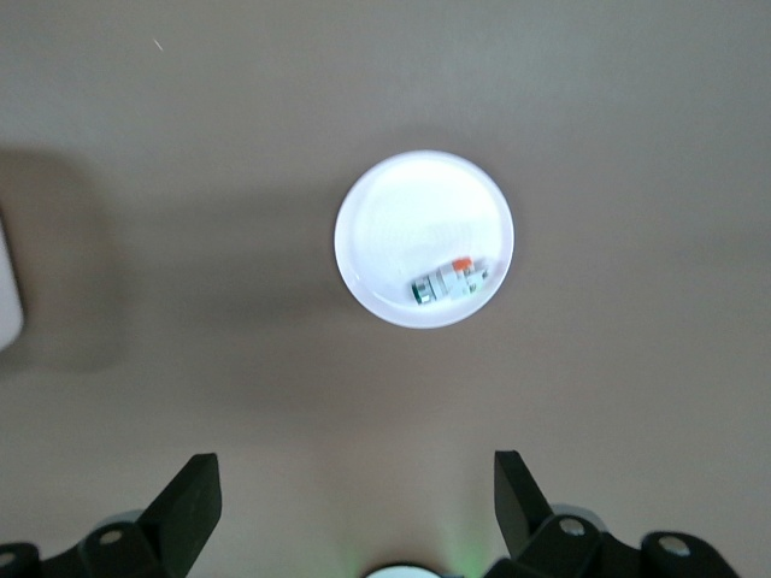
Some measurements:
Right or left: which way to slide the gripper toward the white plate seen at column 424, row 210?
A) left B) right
B
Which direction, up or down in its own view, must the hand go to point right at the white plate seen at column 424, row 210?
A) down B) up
B
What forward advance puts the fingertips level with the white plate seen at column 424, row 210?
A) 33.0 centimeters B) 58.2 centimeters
A
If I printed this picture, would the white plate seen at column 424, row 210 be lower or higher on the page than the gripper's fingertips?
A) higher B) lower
A
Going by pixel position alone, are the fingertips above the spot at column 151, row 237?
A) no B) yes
A
